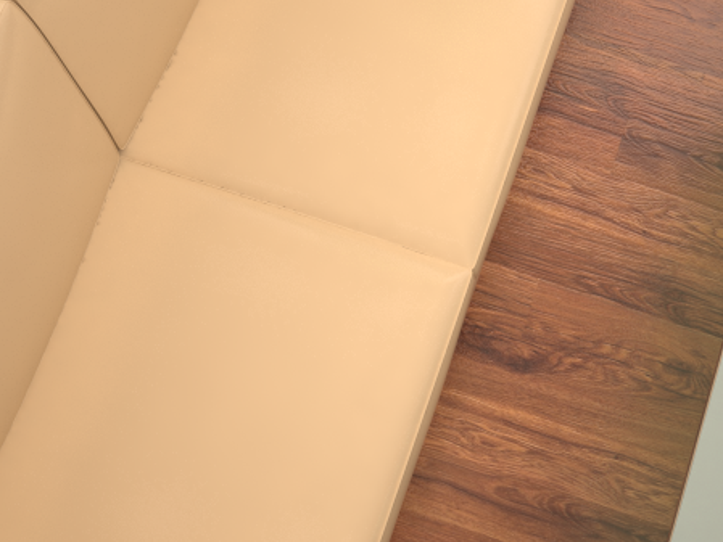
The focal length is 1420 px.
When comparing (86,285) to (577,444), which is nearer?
(86,285)

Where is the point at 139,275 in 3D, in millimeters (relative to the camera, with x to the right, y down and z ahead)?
(-339, 9, 2222)

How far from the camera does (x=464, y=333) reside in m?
2.62

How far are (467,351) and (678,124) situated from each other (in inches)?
24.8

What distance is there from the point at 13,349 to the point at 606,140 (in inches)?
49.0

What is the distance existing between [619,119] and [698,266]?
0.33 m

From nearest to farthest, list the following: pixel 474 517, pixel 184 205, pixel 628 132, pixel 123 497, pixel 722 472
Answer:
pixel 722 472
pixel 123 497
pixel 184 205
pixel 474 517
pixel 628 132

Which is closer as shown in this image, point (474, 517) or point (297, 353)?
point (297, 353)

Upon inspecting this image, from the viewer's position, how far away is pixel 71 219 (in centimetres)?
214

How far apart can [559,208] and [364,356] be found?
2.30 feet

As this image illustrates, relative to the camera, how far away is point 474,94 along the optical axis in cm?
231

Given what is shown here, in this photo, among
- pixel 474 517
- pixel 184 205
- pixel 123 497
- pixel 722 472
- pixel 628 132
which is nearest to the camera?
pixel 722 472

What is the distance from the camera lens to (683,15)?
9.32 ft

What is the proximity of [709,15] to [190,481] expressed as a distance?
4.80ft

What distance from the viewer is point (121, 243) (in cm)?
225

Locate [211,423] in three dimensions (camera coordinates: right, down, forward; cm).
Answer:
(-22, 23, 213)

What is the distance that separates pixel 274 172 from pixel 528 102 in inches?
17.0

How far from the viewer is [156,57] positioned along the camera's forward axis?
228 cm

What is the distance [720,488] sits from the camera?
195 cm

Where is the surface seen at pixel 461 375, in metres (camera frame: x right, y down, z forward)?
(0.18, 0.19, 2.59)

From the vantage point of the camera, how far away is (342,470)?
2098 millimetres

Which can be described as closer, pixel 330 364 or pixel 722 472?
pixel 722 472

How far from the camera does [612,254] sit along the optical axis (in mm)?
2669
